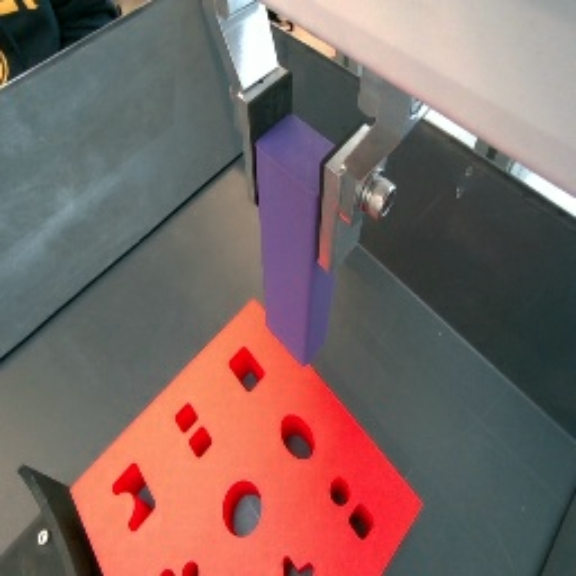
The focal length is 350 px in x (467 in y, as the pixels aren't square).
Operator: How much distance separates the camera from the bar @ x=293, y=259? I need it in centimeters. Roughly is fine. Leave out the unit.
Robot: 15
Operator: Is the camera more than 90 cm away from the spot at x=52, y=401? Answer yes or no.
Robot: no
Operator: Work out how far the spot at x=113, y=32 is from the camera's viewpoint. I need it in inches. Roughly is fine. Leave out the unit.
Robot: 19
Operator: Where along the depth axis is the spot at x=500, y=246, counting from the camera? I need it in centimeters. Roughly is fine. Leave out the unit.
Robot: 34
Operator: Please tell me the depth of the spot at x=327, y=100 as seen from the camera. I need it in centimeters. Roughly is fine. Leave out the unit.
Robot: 42
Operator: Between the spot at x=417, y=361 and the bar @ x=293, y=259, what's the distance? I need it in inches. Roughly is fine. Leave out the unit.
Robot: 12
